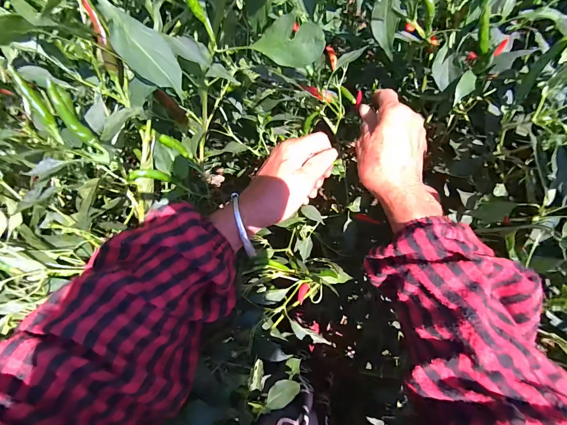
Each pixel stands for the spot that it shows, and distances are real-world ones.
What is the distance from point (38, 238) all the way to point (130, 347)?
14.2cm

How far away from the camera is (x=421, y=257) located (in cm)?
24.7

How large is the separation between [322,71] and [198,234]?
243 millimetres

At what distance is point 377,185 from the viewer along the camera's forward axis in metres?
0.289

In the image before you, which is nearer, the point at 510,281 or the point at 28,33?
the point at 28,33

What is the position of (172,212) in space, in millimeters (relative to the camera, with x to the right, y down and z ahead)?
(-91, 0, 250)

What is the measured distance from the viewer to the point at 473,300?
20.5 cm

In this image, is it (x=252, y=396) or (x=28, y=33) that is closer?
(x=28, y=33)

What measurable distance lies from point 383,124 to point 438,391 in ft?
0.734

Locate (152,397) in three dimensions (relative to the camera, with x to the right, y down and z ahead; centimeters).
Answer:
(-9.2, 13.1, 21.6)

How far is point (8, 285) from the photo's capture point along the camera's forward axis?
0.828 feet

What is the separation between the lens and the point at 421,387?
20.9 cm

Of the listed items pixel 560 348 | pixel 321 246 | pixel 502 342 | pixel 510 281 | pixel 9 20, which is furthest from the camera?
pixel 321 246

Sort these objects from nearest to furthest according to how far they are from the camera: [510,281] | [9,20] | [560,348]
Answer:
[9,20]
[510,281]
[560,348]

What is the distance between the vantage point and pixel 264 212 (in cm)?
27.9

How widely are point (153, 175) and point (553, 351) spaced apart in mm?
371

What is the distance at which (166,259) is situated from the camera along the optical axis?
243 mm

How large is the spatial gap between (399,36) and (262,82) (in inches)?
6.13

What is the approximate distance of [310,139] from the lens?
31.5 centimetres

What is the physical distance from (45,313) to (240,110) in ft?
0.950

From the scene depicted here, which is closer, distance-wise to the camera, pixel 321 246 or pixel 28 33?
pixel 28 33

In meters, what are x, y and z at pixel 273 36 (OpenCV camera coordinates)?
(-0.006, -0.104, 0.180)

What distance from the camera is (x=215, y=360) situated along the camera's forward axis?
0.974 feet
